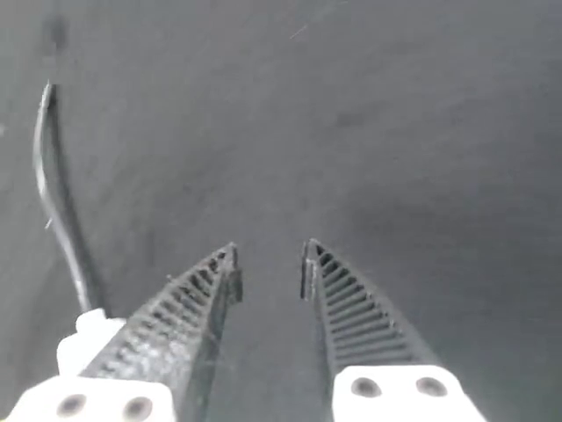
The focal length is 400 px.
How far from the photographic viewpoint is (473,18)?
0.185 m

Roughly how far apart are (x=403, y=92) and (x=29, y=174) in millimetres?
198

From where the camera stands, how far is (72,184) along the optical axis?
0.689 ft

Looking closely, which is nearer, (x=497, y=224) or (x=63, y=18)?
(x=497, y=224)

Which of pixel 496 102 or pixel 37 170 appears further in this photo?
pixel 37 170

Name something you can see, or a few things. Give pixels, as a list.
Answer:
- black cable (54, 185)

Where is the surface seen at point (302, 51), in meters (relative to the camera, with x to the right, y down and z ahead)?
(0.013, -0.076, 0.199)

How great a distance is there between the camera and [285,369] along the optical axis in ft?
0.561

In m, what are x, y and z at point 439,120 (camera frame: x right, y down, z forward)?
(0.073, -0.038, 0.180)

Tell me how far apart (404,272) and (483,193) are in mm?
47

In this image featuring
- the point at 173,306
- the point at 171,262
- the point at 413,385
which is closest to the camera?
the point at 413,385

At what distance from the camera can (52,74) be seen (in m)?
0.227

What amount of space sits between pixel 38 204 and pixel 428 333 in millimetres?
201

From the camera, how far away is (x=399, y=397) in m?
0.074

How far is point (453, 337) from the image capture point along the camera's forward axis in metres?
0.161

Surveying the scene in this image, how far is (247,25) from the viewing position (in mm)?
208

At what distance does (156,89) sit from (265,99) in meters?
0.060

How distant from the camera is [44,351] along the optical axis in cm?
19.5
